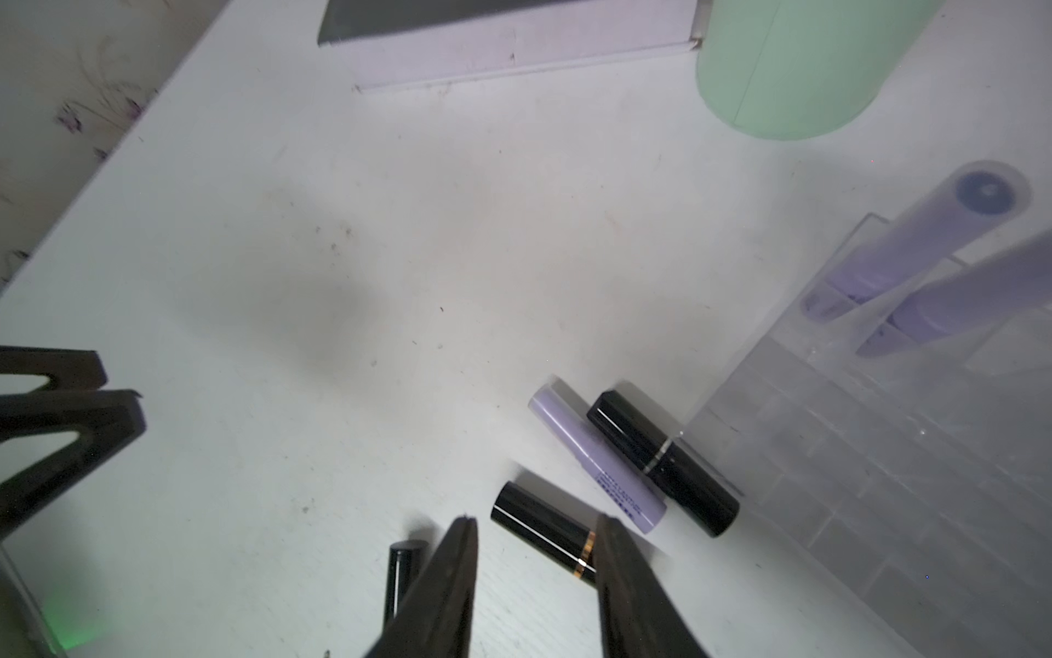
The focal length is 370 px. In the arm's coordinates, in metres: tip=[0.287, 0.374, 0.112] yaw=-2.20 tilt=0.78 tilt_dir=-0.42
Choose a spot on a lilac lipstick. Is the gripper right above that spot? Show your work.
Lilac lipstick: pixel (598, 466)
Spot straight below the gripper: (572, 492)
Gap right in the picture ≈ 0.015 m
Gap up in the picture ≈ 0.012 m
Picture right, in the arm's axes = (cos(yaw), sin(yaw)) = (cos(-2.20), sin(-2.20)) = (-0.589, -0.808)
Picture up, in the arm's axes = (-sin(yaw), cos(yaw)) = (0.808, -0.589)
Move = gap right × picture right + gap up × picture up = 0.015 × (-0.589, -0.808) + 0.012 × (0.808, -0.589) = (0.001, -0.019) m
Goal = tip + move = (0.287, 0.374) + (0.001, -0.019) = (0.288, 0.355) m
Distance to move = √(0.001² + (-0.019)²) = 0.019 m
Lined up (within 0.02 m)? 0.019 < 0.02, so yes
